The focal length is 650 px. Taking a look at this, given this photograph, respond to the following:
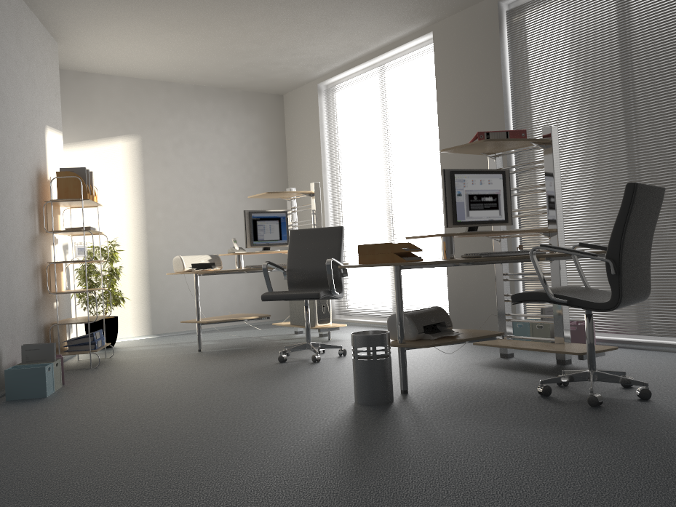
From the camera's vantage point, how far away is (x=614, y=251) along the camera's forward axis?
303 centimetres

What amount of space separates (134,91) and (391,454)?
6.09m

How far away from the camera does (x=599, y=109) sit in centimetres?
497

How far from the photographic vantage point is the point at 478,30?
581 cm

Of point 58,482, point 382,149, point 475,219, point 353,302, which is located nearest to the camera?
point 58,482

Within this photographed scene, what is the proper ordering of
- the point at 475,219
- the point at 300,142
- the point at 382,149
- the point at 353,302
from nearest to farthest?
the point at 475,219
the point at 382,149
the point at 353,302
the point at 300,142

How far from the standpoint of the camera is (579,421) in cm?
285

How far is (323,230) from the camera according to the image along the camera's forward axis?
5393 millimetres

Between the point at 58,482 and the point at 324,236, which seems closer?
the point at 58,482

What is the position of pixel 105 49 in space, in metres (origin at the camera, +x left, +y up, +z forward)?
(2.32, 2.03, 6.39)

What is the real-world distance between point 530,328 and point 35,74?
4545mm

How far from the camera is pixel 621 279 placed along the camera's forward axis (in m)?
3.03

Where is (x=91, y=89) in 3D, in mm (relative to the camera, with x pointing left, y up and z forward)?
(2728, 1818, 7083)

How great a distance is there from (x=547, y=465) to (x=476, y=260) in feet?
4.40

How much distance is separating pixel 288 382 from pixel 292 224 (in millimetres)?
2984

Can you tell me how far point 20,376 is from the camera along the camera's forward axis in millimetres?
4036

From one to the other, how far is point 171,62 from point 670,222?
5.08 metres

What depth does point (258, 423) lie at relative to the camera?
122 inches

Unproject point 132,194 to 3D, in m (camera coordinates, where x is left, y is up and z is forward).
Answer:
(2.34, 0.67, 7.30)

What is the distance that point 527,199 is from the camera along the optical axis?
18.2 feet

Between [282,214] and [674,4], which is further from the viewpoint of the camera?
[282,214]

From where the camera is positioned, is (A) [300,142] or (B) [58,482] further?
(A) [300,142]

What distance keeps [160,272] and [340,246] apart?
3.02 m
